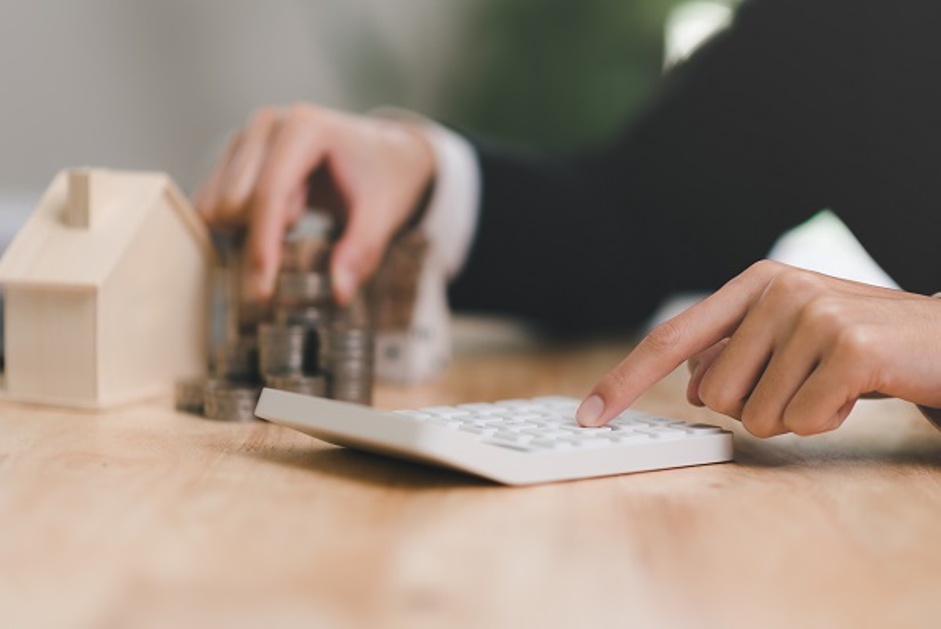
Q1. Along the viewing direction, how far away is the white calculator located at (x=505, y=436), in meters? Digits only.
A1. 0.563

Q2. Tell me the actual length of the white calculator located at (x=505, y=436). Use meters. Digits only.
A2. 0.160

